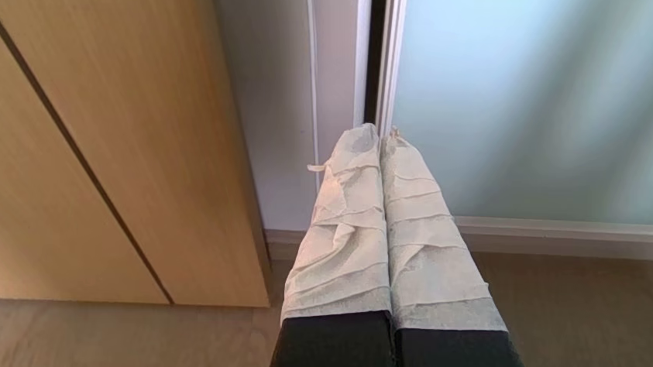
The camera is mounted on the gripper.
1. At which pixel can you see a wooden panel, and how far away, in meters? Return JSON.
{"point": [24, 91], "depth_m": 0.416}
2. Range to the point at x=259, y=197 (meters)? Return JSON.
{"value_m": 0.716}
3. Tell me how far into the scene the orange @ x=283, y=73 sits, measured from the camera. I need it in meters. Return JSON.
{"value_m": null}
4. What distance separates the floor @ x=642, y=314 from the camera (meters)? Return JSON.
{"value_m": 0.776}
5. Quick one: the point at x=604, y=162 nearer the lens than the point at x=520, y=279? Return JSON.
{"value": true}
